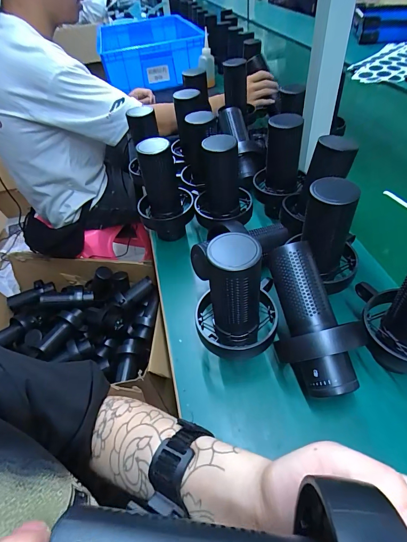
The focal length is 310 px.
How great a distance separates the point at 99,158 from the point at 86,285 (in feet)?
1.490

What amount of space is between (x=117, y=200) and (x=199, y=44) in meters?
0.732

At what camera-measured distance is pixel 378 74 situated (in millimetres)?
1120

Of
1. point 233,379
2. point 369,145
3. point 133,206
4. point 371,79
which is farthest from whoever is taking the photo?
point 371,79

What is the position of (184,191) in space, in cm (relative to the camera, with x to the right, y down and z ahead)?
(-3.5, -14.5, 56.9)

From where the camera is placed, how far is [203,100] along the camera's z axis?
0.753m

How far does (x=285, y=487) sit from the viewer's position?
17.1 centimetres

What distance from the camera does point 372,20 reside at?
1.469 meters

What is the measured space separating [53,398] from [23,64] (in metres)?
0.750

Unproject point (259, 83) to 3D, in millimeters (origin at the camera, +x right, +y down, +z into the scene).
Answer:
(150, -499, 828)

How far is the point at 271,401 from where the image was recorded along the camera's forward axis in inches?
14.85

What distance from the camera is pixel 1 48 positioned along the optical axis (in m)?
0.686

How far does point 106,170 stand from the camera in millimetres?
1085

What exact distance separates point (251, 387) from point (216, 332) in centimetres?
8.5

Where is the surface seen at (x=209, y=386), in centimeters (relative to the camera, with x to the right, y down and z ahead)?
(0.8, 14.6, 39.4)

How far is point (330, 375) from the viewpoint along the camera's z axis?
323 millimetres

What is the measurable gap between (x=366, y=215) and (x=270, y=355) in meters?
0.446

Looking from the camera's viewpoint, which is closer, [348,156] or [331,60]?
[348,156]

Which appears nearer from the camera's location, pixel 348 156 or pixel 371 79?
pixel 348 156

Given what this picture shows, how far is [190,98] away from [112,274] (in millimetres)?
648

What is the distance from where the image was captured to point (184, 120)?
540mm

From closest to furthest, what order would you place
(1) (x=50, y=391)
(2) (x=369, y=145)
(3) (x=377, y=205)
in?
(1) (x=50, y=391)
(3) (x=377, y=205)
(2) (x=369, y=145)

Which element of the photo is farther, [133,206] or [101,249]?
[101,249]
